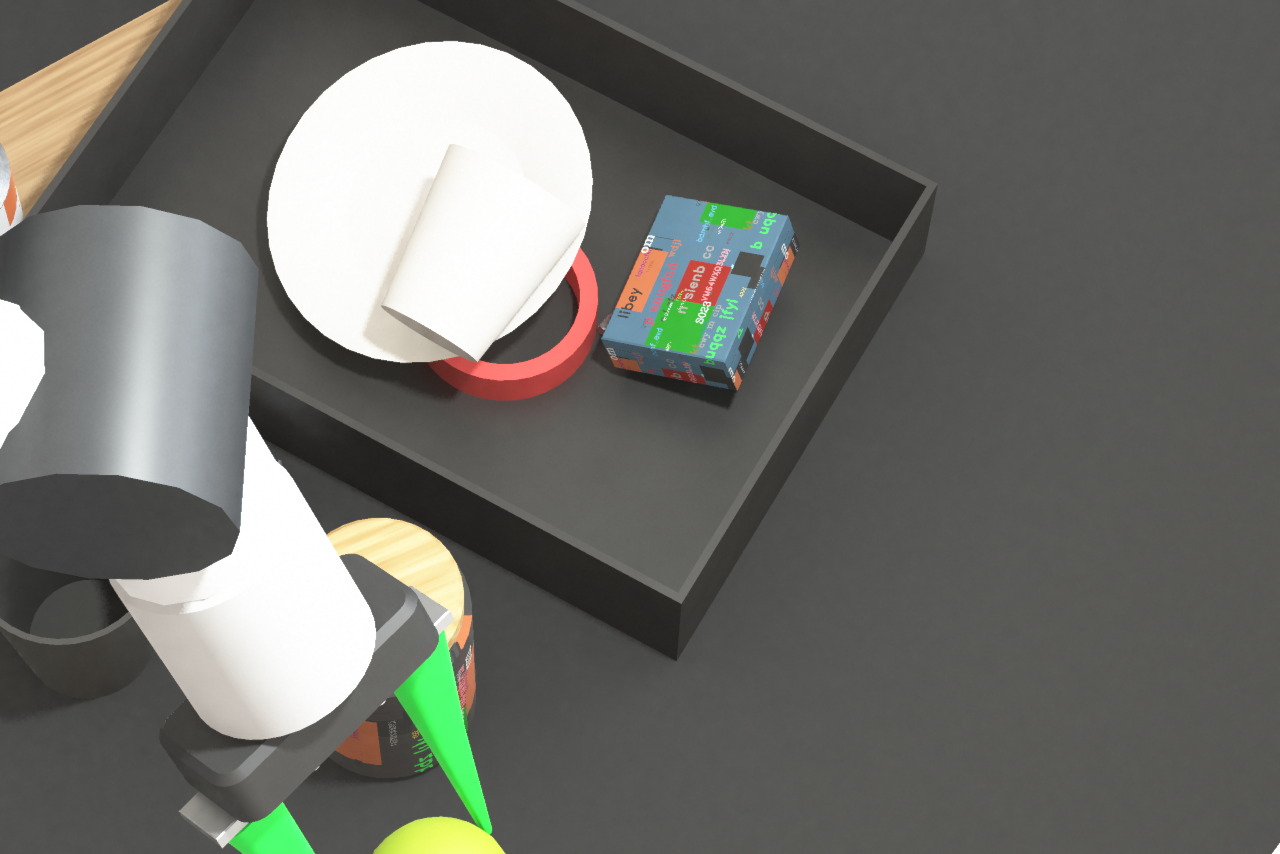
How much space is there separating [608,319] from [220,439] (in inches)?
27.96

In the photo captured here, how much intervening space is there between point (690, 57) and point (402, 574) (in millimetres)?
401

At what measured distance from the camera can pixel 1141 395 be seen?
75.70 inches

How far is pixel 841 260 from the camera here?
76.66 inches

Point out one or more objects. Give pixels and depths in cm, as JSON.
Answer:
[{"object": "plate", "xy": [389, 170], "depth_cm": 192.5}, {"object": "cup", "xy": [477, 252], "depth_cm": 181.7}]

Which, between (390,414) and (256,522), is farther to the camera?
(390,414)

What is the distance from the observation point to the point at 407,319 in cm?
183.7

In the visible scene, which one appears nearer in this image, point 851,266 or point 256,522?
point 256,522

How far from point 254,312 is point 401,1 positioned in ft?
2.501

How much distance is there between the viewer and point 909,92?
1.993 m

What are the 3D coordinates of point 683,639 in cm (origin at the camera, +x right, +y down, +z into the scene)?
(2.1, 10.3, 184.4)

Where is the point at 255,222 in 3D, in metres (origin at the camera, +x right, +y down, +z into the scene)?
(-0.198, -0.105, 1.949)

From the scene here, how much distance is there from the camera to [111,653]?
177.7cm

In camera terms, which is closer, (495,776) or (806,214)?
(495,776)

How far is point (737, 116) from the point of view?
6.323ft

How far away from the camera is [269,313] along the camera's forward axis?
1928 mm

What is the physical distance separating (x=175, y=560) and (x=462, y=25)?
78.7cm

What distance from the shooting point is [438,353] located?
6.150 ft
